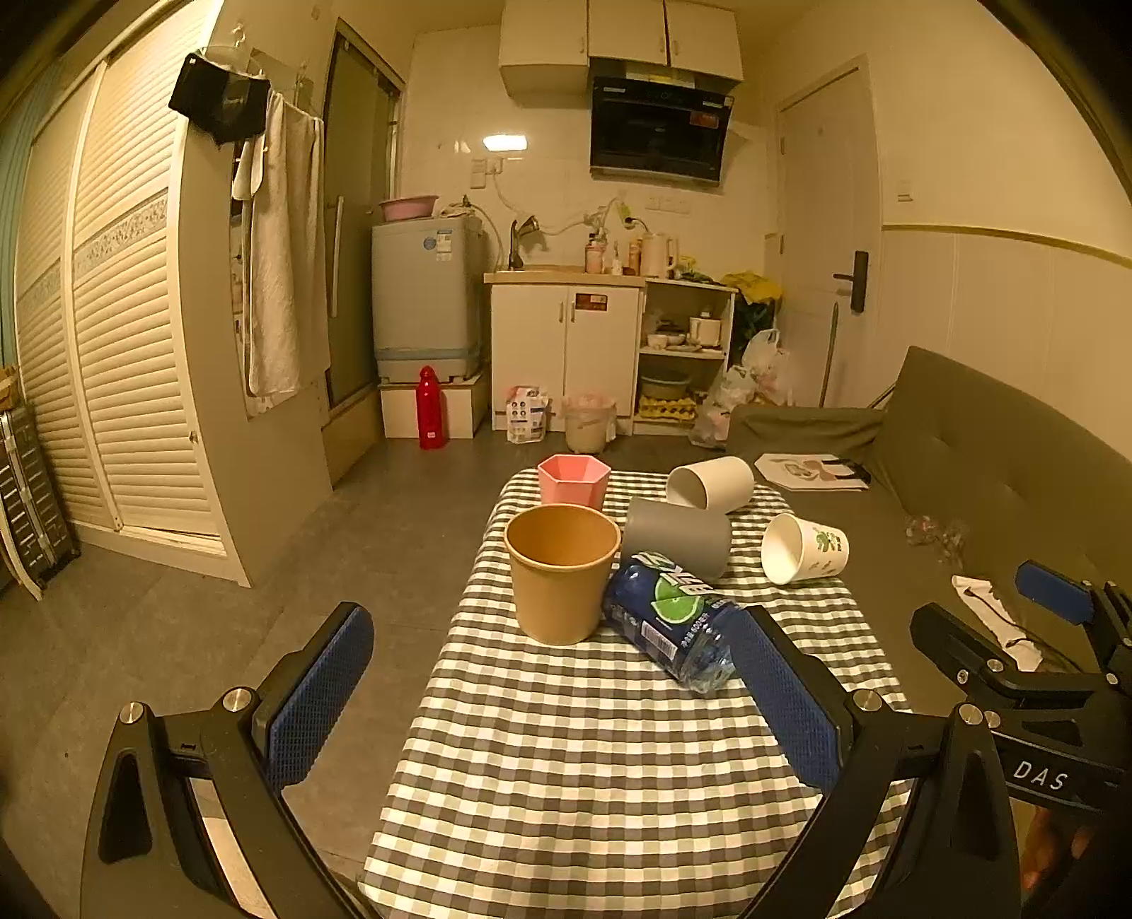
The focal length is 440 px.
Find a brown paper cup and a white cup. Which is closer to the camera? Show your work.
Brown paper cup: pixel (562, 580), depth ≈ 29.6 cm
White cup: pixel (709, 483), depth ≈ 47.3 cm
Depths: 29.6 < 47.3
Closer: brown paper cup
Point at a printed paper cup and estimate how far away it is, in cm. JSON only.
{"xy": [805, 548], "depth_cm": 36.2}
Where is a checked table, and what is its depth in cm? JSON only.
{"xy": [608, 763], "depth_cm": 23.7}
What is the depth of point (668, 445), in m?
2.075
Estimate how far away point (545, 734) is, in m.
0.258
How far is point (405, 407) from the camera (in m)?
2.029
